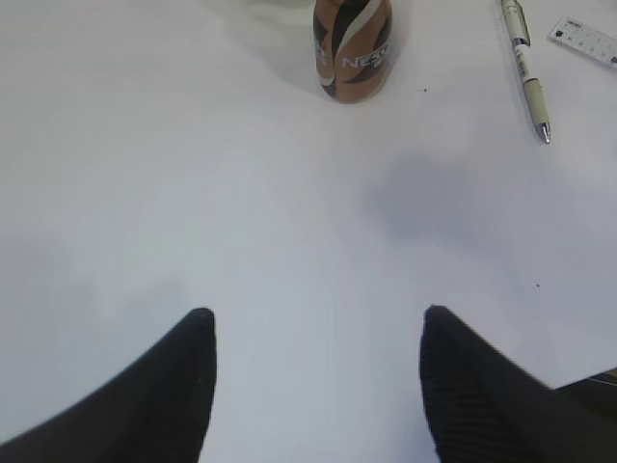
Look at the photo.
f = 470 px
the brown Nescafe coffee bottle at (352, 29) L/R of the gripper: right
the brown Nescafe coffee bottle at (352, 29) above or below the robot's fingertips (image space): above
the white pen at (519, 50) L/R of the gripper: right
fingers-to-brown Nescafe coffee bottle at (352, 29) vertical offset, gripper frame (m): up 0.075
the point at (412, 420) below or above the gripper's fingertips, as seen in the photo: below
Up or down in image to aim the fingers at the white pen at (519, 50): up
